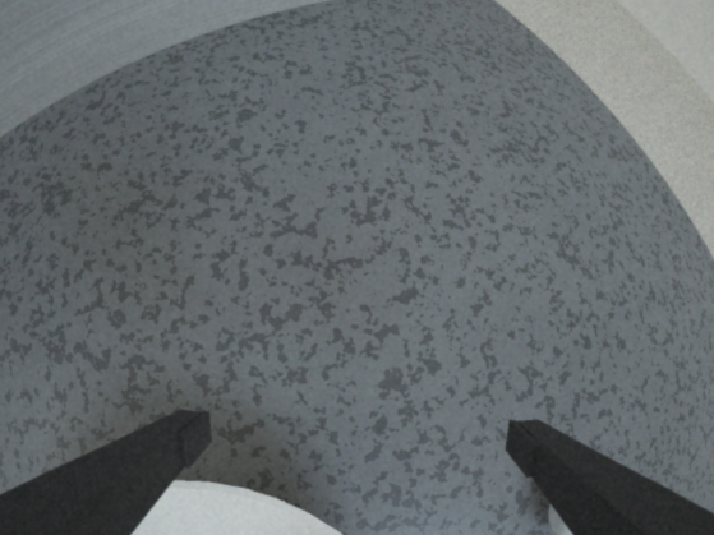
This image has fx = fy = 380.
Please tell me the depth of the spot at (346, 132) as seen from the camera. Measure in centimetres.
Roughly 24.7 cm

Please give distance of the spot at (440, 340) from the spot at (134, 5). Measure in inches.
Roughly 15.1 in

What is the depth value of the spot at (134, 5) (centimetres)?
Roughly 25.6 cm

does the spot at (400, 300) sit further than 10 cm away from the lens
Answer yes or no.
Yes

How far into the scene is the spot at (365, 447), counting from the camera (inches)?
Roughly 7.0 in

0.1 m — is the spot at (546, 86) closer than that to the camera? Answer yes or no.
No

